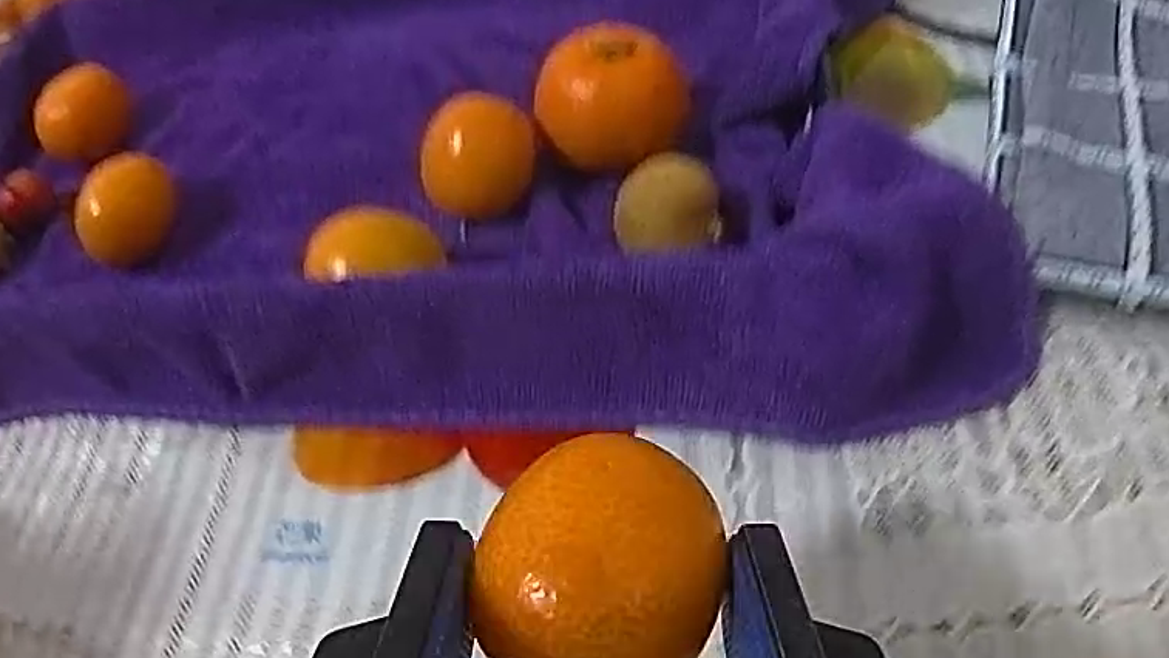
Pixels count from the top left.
<question>If air were blown at the oval orange fruit @ <352, 243> from the outside inward toward the photo's middle, which way would the oval orange fruit @ <352, 243> be pushed, left or right?
1) left
2) right</question>
<answer>2) right</answer>
<question>Suppose you list the objects from nearest to farthest relative to the camera. Is the large orange @ <601, 556> listed later than the smaller orange @ <482, 145>?
1) no
2) yes</question>
<answer>1) no</answer>
<question>Which direction, left or right as seen by the camera, moves the large orange @ <601, 556> horizontally farther from the oval orange fruit @ <352, 243>?
1) right
2) left</question>
<answer>1) right</answer>
<question>A gripper starting at the camera moves straight at a fixed speed. Which of the smaller orange @ <482, 145> or the large orange @ <601, 556> takes less time to reach?
1) the smaller orange
2) the large orange</question>
<answer>2) the large orange</answer>
